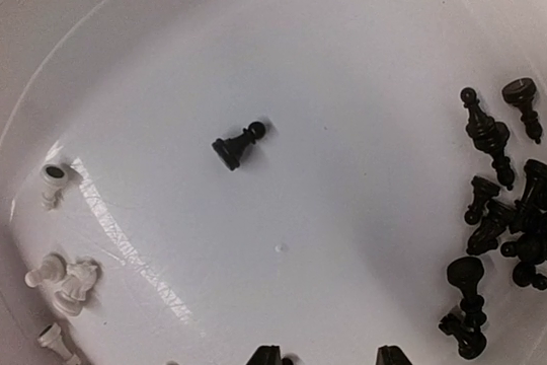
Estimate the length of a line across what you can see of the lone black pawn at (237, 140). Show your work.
True span: about 2.2 cm
Edges: (222, 159), (253, 121)
Span in pixels = sqrt((253 - 222)^2 + (159 - 121)^2) = 49 px
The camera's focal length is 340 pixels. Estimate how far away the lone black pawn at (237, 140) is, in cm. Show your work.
Depth = focal length * true span / span in pixels = 340 * 2.2 / 49 = 15.3 cm
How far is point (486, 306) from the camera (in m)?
0.170
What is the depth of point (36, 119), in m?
0.126
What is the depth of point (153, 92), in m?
0.147
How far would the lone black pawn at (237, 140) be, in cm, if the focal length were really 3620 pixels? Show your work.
Depth = focal length * true span / span in pixels = 3620 * 2.2 / 49 = 162.5 cm
